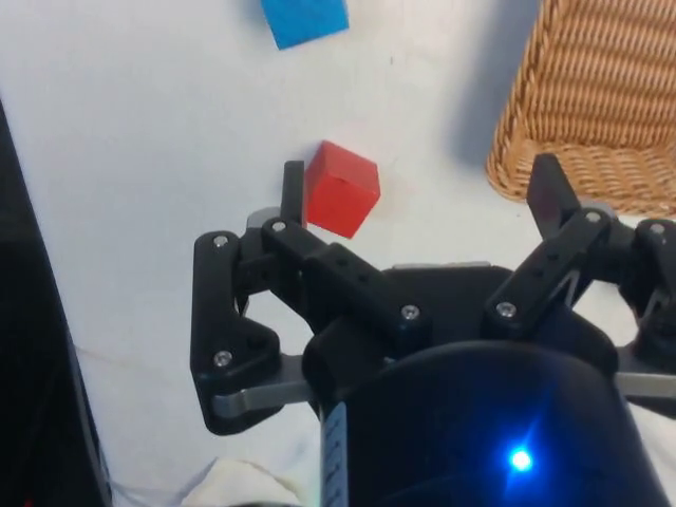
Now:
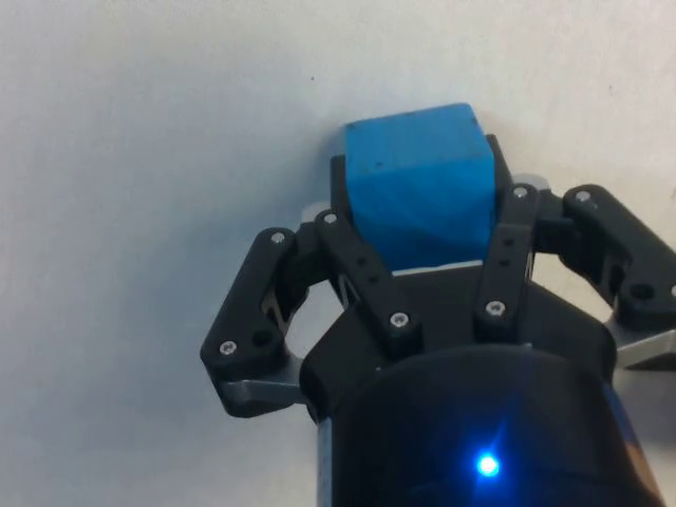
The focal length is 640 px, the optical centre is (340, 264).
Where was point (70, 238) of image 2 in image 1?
[98, 64]
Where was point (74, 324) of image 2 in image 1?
[109, 128]
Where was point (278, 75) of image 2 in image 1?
out of view
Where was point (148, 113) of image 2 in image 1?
out of view
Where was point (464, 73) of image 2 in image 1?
out of view
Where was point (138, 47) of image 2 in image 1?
out of view
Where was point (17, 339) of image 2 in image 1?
[76, 143]
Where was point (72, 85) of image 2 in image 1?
out of view
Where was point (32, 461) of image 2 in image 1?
[98, 238]
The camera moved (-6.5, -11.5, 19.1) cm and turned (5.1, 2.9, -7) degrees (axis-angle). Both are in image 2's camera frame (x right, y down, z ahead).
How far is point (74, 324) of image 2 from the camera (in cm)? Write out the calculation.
Match in image 1: (109, 128)
Lens distortion: small
With the camera's turn undone = (109, 128) rotated by (-5.1, -2.9, 7) degrees = (91, 155)
Disparity in y = 155 - 324 = -169 px
Pixels from centre = 155 - 264 = -109 px
Depth = (focal length * move down - pixels from centre * move ahead) / disparity = (640 * (-11.5) - (-109) * 19.1) / (-169) = (-7360 - (-2081.9)) / (-169) = -5278.1 / (-169) = 31.2 cm
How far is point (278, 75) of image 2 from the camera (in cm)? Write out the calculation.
Match in image 1: out of view, so can't triangulate
Estimated depth ~ 24.7 cm
